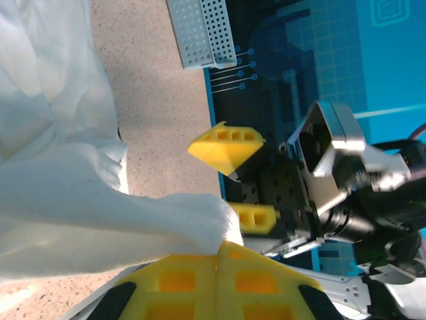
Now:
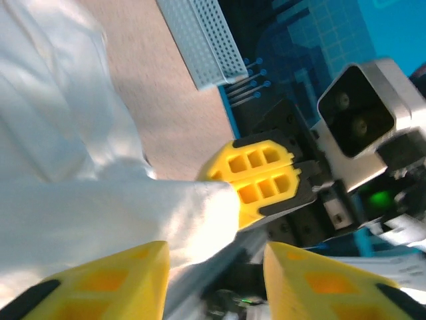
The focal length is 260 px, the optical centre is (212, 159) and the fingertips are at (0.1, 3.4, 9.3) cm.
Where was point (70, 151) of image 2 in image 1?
[33, 113]
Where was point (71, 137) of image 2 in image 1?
[35, 96]
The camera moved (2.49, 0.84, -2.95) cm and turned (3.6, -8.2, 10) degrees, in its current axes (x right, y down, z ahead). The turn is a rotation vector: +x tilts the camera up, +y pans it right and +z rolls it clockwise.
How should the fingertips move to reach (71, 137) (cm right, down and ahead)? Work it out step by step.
Same point in image 1: (35, 96)
Lens distortion: small
Without the rotation = (35, 96) rotated by (-3.6, 8.2, -10) degrees = (80, 143)
Disparity in x = 80 - 71 = 9 px, too small to triangulate
Depth by eye ~ 28.4 cm
Right of the camera ~ -15.6 cm
Down from the camera ~ -2.4 cm
From the fingertips = (right, down, depth) - fingertips = (-15.6, -2.4, 28.4) - (0.1, 3.4, 9.3) = (-15.7, -5.8, 19.1) cm
Between the fingers? no
